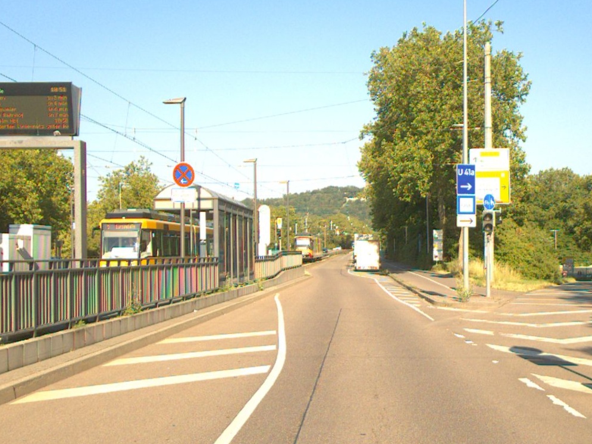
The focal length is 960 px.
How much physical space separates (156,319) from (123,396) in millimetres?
7568

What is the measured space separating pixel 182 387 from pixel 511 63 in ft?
175

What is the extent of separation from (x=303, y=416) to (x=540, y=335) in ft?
37.7

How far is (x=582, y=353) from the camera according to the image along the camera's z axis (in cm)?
1617

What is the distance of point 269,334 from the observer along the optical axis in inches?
795

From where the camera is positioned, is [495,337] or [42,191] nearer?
[495,337]

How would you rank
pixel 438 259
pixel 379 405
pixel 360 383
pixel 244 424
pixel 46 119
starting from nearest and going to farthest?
pixel 244 424, pixel 379 405, pixel 360 383, pixel 46 119, pixel 438 259

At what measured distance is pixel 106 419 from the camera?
9618 millimetres

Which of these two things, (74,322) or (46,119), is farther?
(46,119)

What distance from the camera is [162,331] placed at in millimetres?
18899

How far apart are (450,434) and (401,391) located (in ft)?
9.60

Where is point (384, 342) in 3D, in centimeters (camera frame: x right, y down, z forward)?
(172, 223, 1852)

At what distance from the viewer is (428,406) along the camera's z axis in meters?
10.4

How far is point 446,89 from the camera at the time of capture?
62.1m

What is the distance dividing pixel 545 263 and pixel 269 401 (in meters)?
67.8

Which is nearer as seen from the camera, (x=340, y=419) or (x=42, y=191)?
(x=340, y=419)

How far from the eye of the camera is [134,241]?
154ft

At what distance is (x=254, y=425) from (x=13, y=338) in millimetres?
3917

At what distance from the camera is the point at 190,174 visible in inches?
937

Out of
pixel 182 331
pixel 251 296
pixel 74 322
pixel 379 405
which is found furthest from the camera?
pixel 251 296

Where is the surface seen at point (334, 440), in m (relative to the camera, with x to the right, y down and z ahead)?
(0.34, 1.81, 8.33)

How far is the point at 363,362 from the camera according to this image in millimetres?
14761

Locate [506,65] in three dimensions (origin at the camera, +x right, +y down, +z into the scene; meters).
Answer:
(13.31, -9.42, 60.17)
